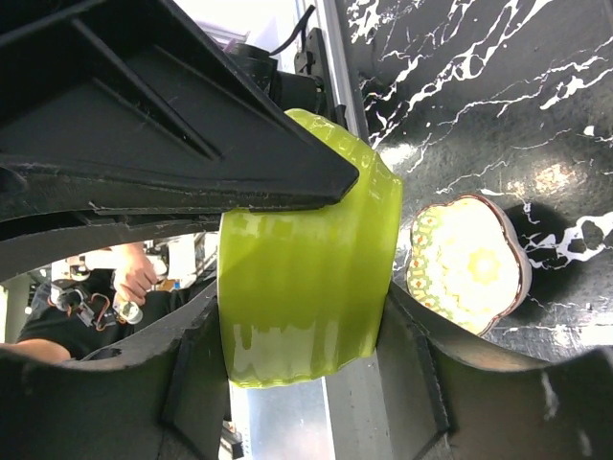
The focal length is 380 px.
The green bowl at (306,297) lies at roughly 10.5 centimeters from the camera.
The distance from the spot at (95,77) to the spot at (532,62) is 27.2 centimeters.
The depth of the spot at (532,62) is 25.2 centimeters.
Of the spot at (250,181) and the spot at (566,340), the one with the larger depth is the spot at (566,340).
